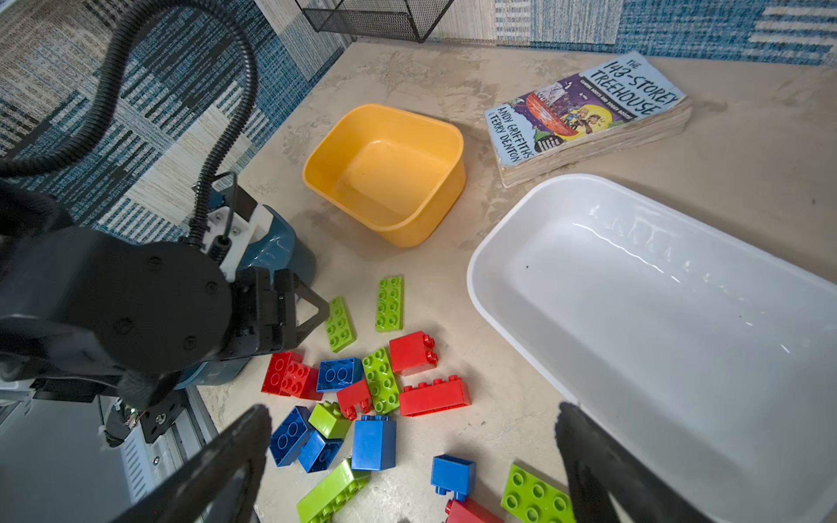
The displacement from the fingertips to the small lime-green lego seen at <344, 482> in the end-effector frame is 2.7 in left, 8.5 in down and 3.9 in forward.
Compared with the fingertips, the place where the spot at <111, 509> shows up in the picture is lower.
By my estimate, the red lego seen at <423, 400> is 11.3 in from the camera.
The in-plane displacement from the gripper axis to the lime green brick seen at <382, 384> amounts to 1.5 in left and 7.0 in down.
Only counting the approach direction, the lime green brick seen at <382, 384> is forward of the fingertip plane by 6.9 in.
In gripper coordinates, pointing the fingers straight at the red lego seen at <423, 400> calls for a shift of 0.3 in right and 6.1 in down.
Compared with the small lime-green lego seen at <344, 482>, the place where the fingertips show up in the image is higher.
